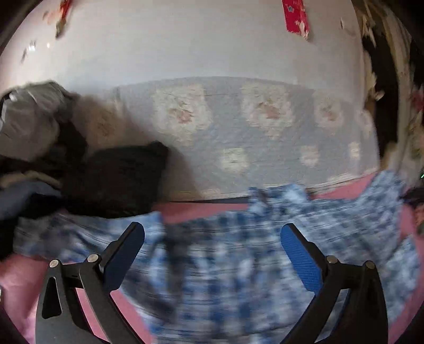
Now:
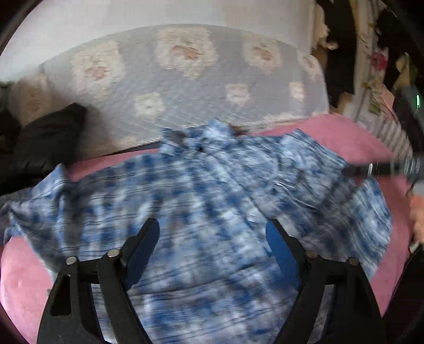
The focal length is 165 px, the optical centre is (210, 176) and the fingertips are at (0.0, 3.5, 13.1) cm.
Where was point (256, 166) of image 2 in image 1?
[328, 230]
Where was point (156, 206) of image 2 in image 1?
[254, 263]
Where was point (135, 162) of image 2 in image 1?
[228, 217]
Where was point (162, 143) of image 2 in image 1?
[252, 202]
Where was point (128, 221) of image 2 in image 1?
[232, 275]
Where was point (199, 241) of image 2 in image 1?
[289, 292]
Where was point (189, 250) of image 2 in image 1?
[283, 299]
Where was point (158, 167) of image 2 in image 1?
[250, 226]
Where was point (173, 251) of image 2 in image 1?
[272, 300]
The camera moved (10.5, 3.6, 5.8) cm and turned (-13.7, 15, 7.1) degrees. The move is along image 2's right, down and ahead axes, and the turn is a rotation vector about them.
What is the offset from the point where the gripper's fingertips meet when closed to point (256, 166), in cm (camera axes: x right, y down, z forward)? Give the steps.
In image 1: (328, 230)
Lens distortion: too large to triangulate
Depth by eye ≈ 32.1 cm
Right of the camera ≈ 9.1 cm
Down from the camera ≈ -2.1 cm
From the fingertips = (right, down, depth) - fingertips = (9.1, -2.1, 32.1) - (0.0, 3.5, 13.1) = (9.1, -5.6, 19.0) cm
Between the fingers? no
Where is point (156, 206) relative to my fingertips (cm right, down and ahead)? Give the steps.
In image 1: (254, 263)
Lens distortion: too large to triangulate
Depth by eye ≈ 23.1 cm
Right of the camera ≈ -8.0 cm
Down from the camera ≈ 4.4 cm
From the fingertips = (right, down, depth) - fingertips = (-8.0, 4.4, 23.1) - (0.0, 3.5, 13.1) = (-8.0, 0.9, 10.0) cm
Between the fingers? no
